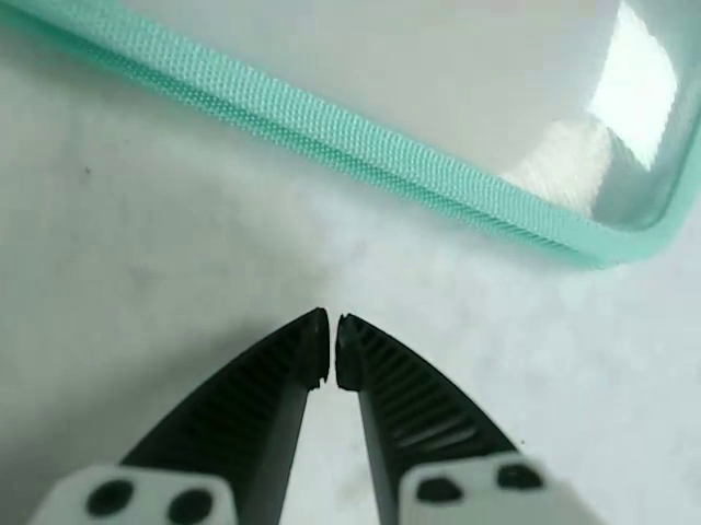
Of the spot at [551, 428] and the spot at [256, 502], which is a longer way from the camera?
the spot at [551, 428]
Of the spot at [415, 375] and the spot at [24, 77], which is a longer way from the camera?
the spot at [24, 77]
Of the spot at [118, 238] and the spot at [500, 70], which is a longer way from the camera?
the spot at [500, 70]
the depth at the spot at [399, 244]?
156 mm
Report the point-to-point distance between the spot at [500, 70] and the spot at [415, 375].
111 mm
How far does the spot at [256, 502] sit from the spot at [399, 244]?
91 mm
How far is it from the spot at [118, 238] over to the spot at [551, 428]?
150 mm
